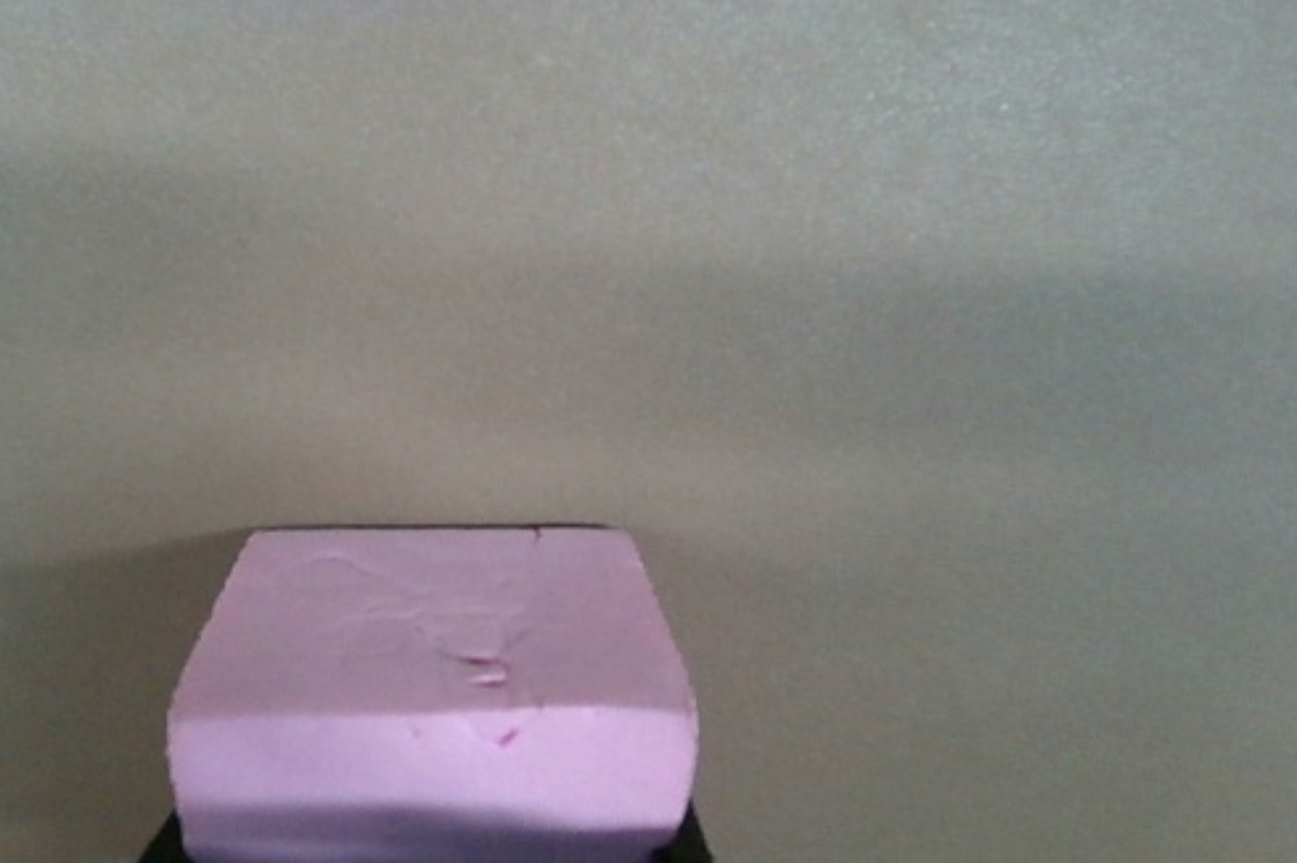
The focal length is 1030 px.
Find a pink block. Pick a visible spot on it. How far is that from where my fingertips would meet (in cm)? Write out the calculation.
Where the fingertips would meet: at (444, 841), depth ≈ 16.4 cm
Pink block: at (432, 726), depth ≈ 11.9 cm
Forward = object depth − fingertip depth = 11.9 − 16.4 = -4.5 cm
Right of the fingertips ≈ 0.2 cm
Down from the fingertips ≈ -3.0 cm
Straight-line distance = √(forward² + right² + down²) = √((-4.5)² + 0.2² + (-3.0)²) = 5.4 cm
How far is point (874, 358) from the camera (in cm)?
17.5
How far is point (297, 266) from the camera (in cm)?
16.1
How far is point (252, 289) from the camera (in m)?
0.16
